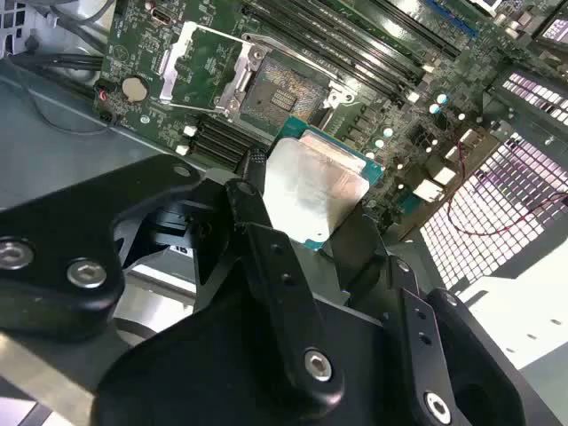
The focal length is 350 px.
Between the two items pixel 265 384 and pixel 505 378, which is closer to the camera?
pixel 265 384

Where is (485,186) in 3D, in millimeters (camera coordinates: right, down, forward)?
(159, -19, 275)

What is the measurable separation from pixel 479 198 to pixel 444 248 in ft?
0.159

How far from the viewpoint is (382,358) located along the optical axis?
0.078 metres

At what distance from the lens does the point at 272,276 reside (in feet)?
0.250

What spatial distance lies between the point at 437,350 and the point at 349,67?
247mm

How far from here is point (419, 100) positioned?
293mm

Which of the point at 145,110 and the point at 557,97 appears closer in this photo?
the point at 557,97

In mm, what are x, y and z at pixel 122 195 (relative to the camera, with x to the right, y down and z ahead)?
(-37, -4, 82)

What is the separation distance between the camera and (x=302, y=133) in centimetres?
14.8

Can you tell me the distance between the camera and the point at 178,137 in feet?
1.044

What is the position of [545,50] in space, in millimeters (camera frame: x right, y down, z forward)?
(155, -95, 205)

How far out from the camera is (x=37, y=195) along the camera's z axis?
0.695 feet

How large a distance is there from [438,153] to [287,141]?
224mm

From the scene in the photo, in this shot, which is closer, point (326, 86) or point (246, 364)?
point (246, 364)

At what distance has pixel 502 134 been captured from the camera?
0.278 m

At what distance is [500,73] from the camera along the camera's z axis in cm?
27.9

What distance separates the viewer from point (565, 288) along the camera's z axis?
381mm

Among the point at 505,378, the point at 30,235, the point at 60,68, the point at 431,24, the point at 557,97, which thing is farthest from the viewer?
the point at 60,68

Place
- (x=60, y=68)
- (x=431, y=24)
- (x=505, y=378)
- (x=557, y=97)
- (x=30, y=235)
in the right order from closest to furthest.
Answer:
(x=30, y=235) < (x=505, y=378) < (x=557, y=97) < (x=431, y=24) < (x=60, y=68)

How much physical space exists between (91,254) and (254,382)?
0.037 metres

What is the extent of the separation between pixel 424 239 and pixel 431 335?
248 mm

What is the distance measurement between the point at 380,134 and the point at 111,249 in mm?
282
